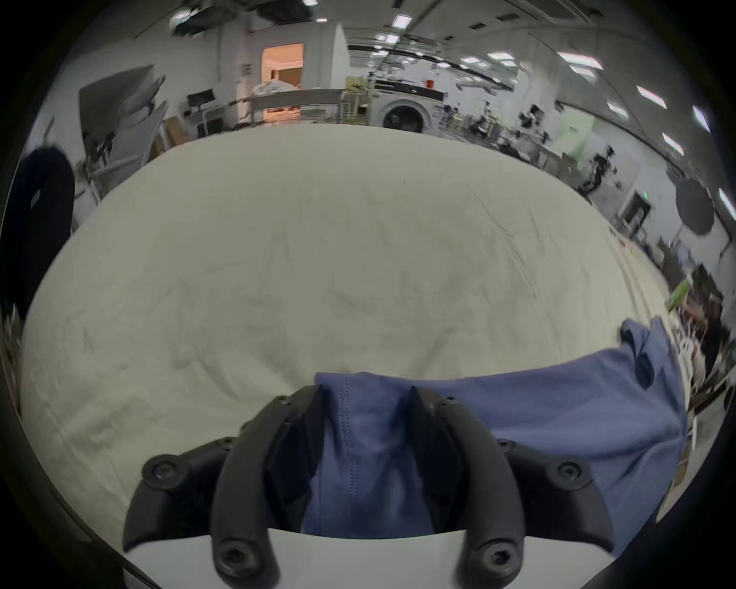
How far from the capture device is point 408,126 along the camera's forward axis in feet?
4.863

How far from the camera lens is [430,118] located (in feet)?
4.488

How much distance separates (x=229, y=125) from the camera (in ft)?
11.872

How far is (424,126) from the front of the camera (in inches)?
56.55

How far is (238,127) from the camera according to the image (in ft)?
12.541

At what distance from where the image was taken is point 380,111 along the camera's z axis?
1.330 meters

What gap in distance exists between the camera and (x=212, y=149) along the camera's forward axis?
0.393 metres
